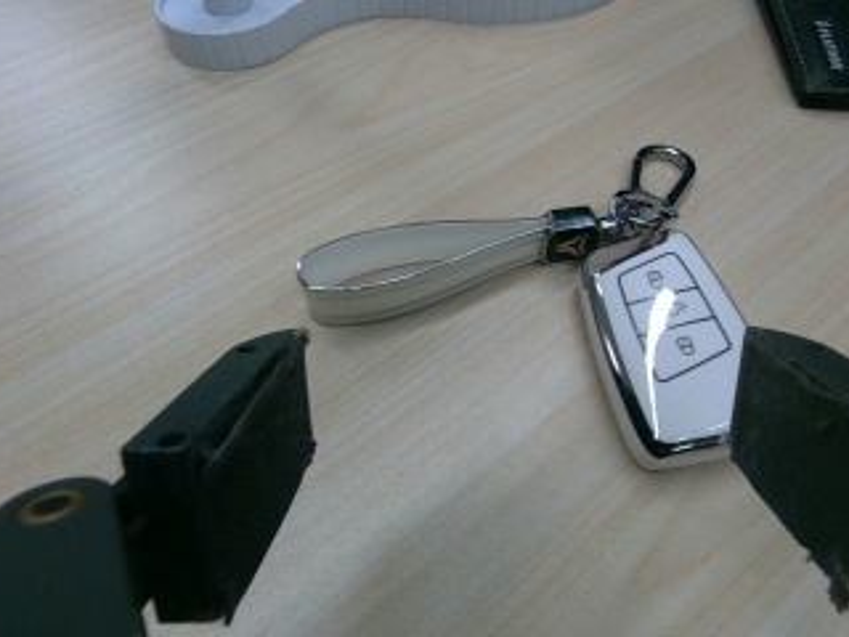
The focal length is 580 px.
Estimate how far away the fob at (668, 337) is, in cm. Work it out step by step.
Physical span: about 6.1 cm
Edges: (646, 247), (699, 461)
Span in the image = sqrt((699 - 646)^2 + (461 - 247)^2) = 220 px
Distance = focal length * physical span / span in the image = 580 * 6.1 / 220 = 16.1 cm
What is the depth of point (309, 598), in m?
0.127
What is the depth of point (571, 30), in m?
0.253
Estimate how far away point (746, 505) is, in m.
0.138
